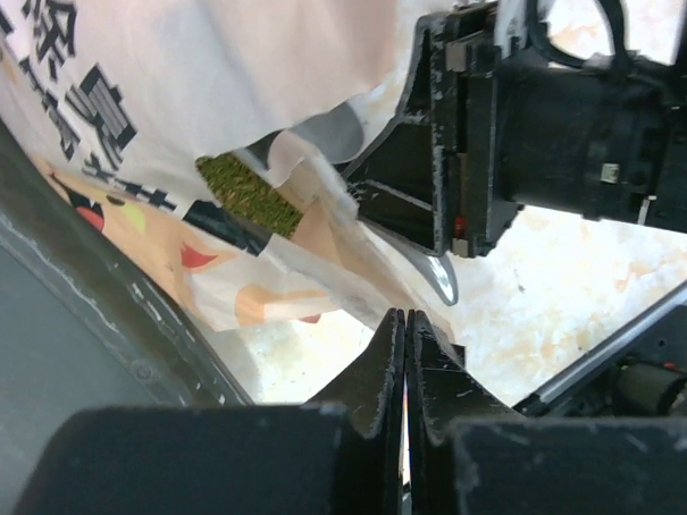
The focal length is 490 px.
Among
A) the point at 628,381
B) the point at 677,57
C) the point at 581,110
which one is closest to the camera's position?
the point at 677,57

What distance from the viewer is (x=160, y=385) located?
0.338m

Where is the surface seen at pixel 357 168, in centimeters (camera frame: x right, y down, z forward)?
(0.8, -4.5, 25.1)

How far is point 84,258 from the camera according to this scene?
31.9cm

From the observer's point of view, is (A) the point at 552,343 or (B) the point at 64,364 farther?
(A) the point at 552,343

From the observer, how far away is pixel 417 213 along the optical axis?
0.787ft

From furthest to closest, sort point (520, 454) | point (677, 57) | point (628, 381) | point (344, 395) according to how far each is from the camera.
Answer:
point (628, 381), point (677, 57), point (344, 395), point (520, 454)

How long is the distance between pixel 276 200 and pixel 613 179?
0.505 feet

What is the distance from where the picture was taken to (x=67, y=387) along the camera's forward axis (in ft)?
1.072

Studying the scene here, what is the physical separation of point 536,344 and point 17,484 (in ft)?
1.231

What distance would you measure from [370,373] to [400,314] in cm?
4.6

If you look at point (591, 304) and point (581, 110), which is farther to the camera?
point (591, 304)

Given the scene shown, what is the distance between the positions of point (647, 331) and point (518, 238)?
16.1 cm

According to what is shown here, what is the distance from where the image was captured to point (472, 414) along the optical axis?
0.074m

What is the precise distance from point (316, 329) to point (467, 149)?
0.680ft

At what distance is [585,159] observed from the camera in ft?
0.563

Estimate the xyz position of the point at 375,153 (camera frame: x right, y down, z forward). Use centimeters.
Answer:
(1.6, -5.0, 23.6)

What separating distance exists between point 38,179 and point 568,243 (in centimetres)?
38.3

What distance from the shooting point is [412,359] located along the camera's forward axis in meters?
0.102

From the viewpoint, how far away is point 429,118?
0.202 metres

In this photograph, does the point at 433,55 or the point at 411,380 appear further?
the point at 433,55

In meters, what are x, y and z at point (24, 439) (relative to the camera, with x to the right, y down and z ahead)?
(-0.192, 0.111, 0.322)

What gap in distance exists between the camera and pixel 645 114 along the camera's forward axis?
15.9cm
